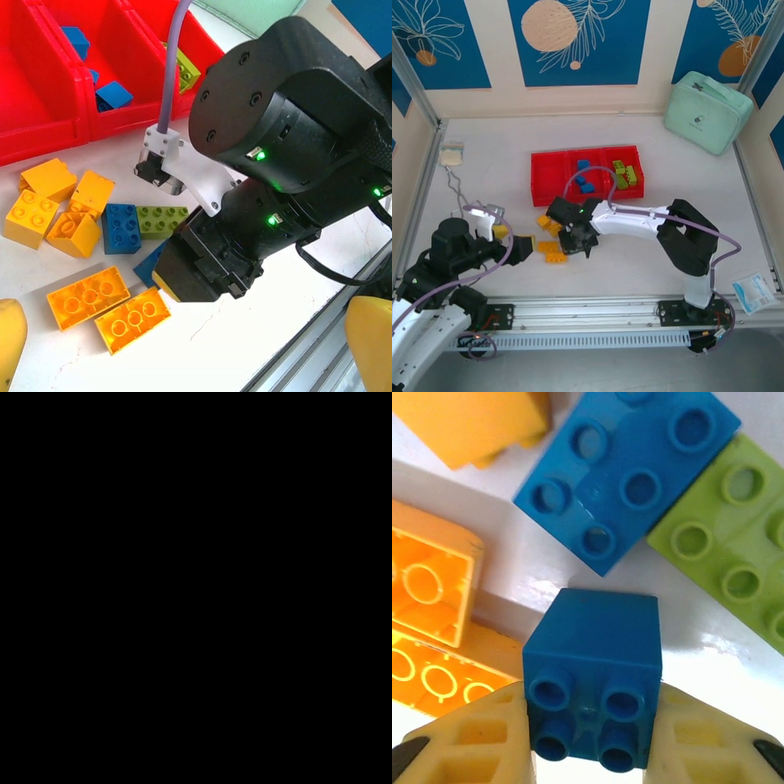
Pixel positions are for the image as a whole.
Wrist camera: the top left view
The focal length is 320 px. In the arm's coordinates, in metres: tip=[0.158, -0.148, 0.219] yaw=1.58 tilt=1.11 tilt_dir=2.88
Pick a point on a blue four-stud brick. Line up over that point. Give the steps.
Blue four-stud brick: pixel (120, 227)
Going straight down, the gripper lands at: (60, 376)
Error right in the picture ≈ 0.029 m
Error up in the picture ≈ 0.127 m
Picture right, in the arm's axes = (cos(yaw), sin(yaw)) = (cos(1.58), sin(1.58)) = (-0.009, 1.000)
Picture up, in the arm's axes = (-sin(yaw), cos(yaw)) = (-1.000, -0.009)
Move = error right × picture right + error up × picture up = 0.029 × (-0.009, 1.000) + 0.127 × (-1.000, -0.009) = (-0.127, 0.028) m
Goal = tip + move = (0.158, -0.148) + (-0.127, 0.028) = (0.031, -0.120) m
Distance to move = √((-0.127)² + 0.028²) = 0.130 m
Lined up before the move (within 0.02 m)? 0.130 ≥ 0.02, so no
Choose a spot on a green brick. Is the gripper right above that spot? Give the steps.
Green brick: pixel (160, 221)
Going straight down, the gripper lands at: (60, 376)
Error right in the picture ≈ 0.071 m
Error up in the picture ≈ 0.143 m
Picture right, in the arm's axes = (cos(yaw), sin(yaw)) = (cos(1.58), sin(1.58)) = (-0.009, 1.000)
Picture up, in the arm's axes = (-sin(yaw), cos(yaw)) = (-1.000, -0.009)
Move = error right × picture right + error up × picture up = 0.071 × (-0.009, 1.000) + 0.143 × (-1.000, -0.009) = (-0.144, 0.070) m
Goal = tip + move = (0.158, -0.148) + (-0.144, 0.070) = (0.014, -0.078) m
Distance to move = √((-0.144)² + 0.070²) = 0.160 m
Lined up (within 0.02 m)? 0.160 ≥ 0.02, so no
